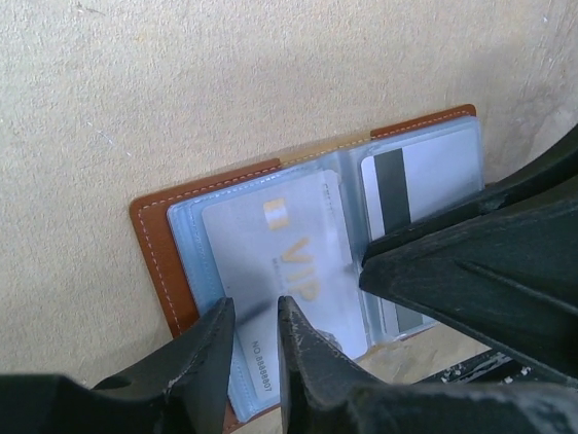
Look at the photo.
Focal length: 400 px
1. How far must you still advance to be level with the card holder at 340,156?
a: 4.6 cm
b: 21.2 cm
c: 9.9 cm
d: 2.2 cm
a
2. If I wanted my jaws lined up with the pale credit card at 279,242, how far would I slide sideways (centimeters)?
right: 0.9 cm
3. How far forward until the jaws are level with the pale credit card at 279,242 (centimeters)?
2.0 cm
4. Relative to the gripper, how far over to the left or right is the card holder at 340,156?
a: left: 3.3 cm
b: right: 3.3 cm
b
